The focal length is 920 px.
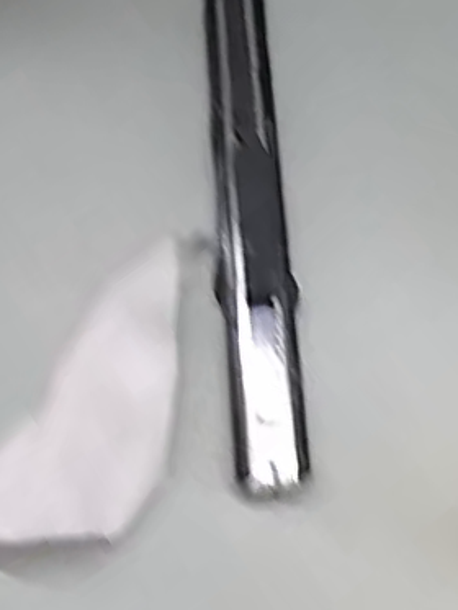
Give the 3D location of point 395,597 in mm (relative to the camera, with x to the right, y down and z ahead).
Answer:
(33, 58, 188)

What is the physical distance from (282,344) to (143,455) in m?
0.036

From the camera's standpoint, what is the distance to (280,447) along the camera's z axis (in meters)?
0.188

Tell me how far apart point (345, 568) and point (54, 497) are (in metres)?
0.059

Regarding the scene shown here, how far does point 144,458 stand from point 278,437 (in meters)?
0.027

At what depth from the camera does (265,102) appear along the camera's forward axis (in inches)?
8.12

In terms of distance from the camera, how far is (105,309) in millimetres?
185

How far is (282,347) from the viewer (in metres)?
0.192

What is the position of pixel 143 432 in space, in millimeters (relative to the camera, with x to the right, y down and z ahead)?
(-17, 25, 184)

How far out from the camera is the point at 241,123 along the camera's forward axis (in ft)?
0.676

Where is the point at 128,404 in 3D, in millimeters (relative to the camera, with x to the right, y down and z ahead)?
(-20, 19, 183)

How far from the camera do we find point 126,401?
183 millimetres

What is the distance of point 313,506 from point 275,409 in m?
0.021

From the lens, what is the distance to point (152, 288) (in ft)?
0.606

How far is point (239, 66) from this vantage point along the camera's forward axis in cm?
20.9

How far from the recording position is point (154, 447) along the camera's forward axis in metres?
0.185

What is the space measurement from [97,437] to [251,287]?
0.144ft

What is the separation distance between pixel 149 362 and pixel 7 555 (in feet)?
0.155
